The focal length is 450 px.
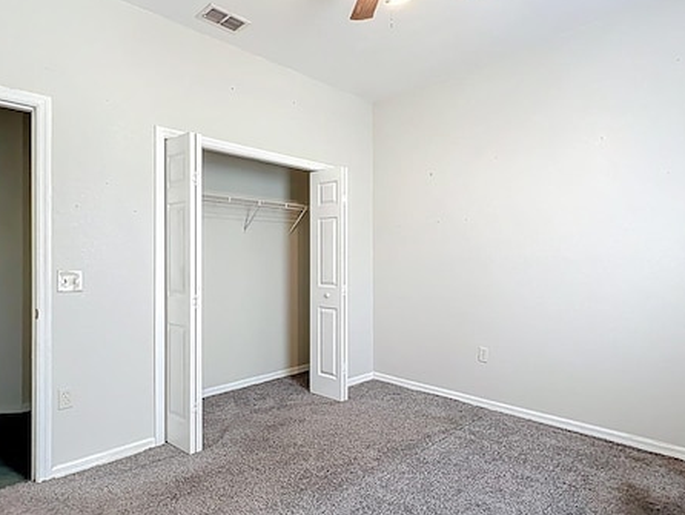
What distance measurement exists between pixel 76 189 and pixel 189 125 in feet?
2.90

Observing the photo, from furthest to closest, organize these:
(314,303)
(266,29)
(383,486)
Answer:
(314,303) → (266,29) → (383,486)

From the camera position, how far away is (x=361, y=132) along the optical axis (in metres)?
4.51

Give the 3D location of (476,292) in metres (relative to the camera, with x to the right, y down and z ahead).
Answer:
(1.15, 0.30, 3.70)

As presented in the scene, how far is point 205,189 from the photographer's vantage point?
4188 mm

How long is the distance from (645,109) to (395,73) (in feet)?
6.42

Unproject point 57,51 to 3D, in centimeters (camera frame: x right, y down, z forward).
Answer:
(-161, -117, 268)

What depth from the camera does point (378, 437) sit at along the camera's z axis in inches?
122

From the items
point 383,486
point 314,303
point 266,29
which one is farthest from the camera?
point 314,303

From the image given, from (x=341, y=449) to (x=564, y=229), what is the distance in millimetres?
2196

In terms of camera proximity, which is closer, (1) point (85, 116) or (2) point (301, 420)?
(1) point (85, 116)

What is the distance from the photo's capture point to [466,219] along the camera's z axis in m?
3.78

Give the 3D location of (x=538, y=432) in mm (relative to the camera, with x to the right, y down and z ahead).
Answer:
(1410, 1256, 3095)

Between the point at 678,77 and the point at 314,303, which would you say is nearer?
the point at 678,77

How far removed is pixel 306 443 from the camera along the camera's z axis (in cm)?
302

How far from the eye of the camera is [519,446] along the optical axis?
2.88m

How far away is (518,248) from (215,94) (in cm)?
258

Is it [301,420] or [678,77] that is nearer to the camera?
[678,77]

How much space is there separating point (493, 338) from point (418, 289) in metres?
0.86

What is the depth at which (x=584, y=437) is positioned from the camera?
2990 mm

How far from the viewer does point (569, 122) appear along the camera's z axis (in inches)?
123

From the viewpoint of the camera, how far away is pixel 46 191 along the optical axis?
264 cm

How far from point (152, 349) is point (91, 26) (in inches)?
79.3
